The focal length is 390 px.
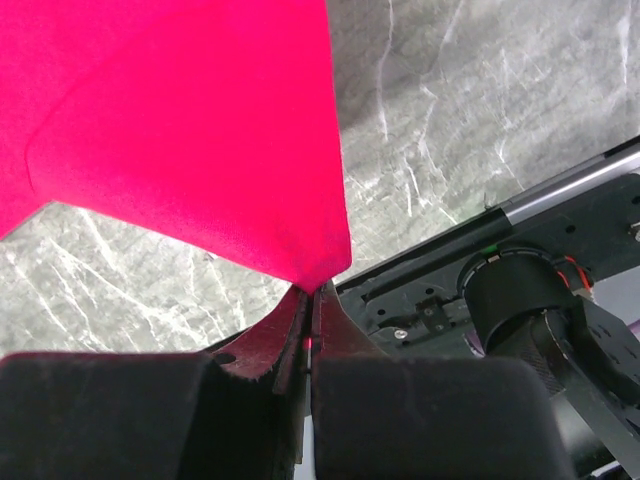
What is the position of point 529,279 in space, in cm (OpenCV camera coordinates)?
(12.1, 2.5, 23.5)

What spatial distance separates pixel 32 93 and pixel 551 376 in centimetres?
30.5

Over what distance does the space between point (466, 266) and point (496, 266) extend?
23mm

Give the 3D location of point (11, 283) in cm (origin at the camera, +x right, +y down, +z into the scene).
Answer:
(-25.7, 3.7, 31.6)

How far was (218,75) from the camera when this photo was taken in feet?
0.707

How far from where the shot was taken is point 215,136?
23.3 cm

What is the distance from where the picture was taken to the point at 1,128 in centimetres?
23.4

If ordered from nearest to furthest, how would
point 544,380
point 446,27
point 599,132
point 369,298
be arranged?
point 544,380
point 446,27
point 599,132
point 369,298

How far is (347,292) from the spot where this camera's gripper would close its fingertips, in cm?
15.8

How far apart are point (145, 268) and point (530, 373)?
311 millimetres

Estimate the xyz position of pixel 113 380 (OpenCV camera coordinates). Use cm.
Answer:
(-1.8, 1.2, 3.3)

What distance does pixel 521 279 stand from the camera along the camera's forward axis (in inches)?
9.29

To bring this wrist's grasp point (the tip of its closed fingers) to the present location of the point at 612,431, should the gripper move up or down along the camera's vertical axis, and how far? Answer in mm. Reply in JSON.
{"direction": "down", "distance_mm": 53}

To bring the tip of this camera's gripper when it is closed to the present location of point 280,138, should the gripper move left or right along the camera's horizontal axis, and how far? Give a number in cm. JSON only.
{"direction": "left", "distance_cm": 2.3}

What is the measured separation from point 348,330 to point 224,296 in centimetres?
23.8

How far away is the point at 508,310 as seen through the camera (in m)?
0.224

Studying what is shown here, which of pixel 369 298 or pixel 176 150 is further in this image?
pixel 369 298

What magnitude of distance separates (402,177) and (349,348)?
0.186 meters

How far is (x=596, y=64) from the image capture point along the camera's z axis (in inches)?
8.30

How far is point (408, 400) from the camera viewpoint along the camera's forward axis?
0.104 ft

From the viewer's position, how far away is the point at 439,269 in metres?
0.280

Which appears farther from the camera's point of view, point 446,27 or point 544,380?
point 446,27

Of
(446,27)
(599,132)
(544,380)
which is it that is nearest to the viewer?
(544,380)

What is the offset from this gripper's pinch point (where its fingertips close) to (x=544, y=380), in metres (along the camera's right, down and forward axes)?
(0.097, 0.042, 0.015)

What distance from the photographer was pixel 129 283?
311 millimetres

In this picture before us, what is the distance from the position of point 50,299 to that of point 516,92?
378 millimetres
